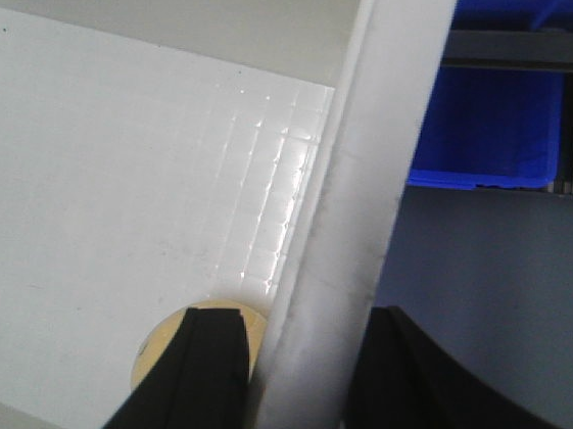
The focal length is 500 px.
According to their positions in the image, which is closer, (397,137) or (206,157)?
(397,137)

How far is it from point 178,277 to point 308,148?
0.12m

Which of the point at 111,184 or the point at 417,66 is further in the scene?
the point at 111,184

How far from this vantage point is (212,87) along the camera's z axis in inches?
13.72

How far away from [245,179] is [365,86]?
0.832ft

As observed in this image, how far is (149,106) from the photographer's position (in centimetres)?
35.9

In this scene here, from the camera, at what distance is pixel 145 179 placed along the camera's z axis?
0.36 metres

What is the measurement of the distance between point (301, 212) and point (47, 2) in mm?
330

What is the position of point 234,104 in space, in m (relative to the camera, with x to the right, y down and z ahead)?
(-0.036, -0.075, 0.345)

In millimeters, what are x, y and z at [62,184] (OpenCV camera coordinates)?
(-162, -22, 368)

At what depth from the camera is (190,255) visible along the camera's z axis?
0.35 m

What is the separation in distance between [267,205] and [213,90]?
0.292ft

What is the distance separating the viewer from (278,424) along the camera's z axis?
0.279ft

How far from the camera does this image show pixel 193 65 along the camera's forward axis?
0.35 meters

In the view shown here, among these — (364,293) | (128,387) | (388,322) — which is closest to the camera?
(364,293)

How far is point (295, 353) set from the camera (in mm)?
85

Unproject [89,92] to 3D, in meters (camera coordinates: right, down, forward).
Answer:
(-0.143, -0.089, 0.368)

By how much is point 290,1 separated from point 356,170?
0.15 metres

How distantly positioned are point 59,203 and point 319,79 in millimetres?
206

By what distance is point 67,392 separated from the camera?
34.9 centimetres

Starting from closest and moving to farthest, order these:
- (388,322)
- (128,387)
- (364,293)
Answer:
(364,293) → (388,322) → (128,387)

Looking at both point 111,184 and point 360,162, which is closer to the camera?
point 360,162

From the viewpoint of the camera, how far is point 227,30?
286mm
